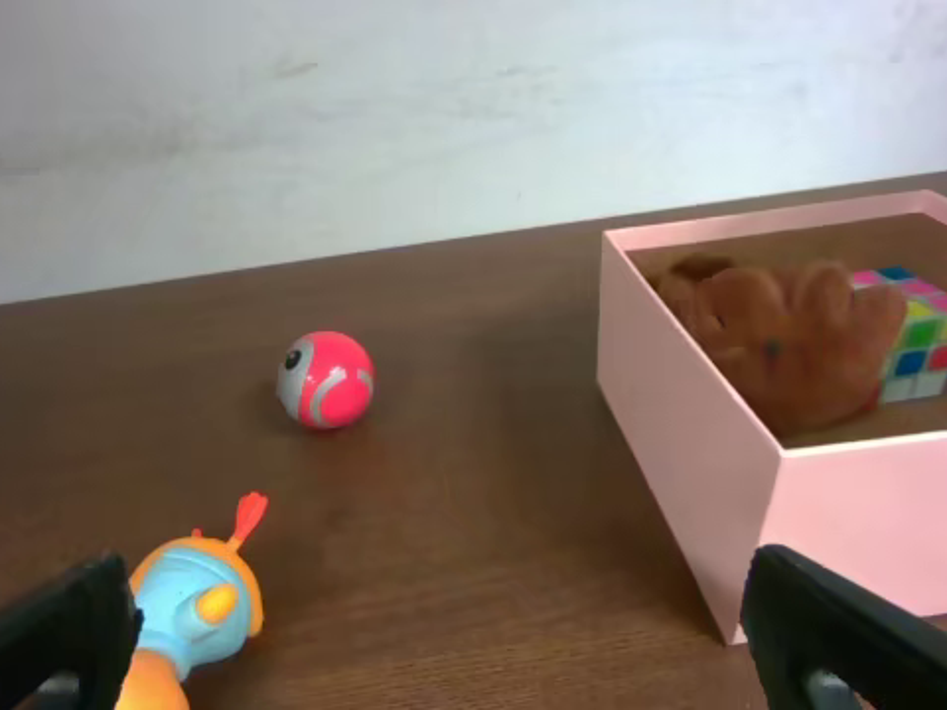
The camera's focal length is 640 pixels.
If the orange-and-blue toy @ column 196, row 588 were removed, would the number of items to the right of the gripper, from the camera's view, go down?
no
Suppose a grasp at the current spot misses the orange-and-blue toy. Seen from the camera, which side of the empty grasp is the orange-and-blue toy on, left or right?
left
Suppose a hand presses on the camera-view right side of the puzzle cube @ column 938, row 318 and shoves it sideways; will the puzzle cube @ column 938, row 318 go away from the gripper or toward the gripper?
toward the gripper
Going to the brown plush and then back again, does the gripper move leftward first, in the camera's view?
no
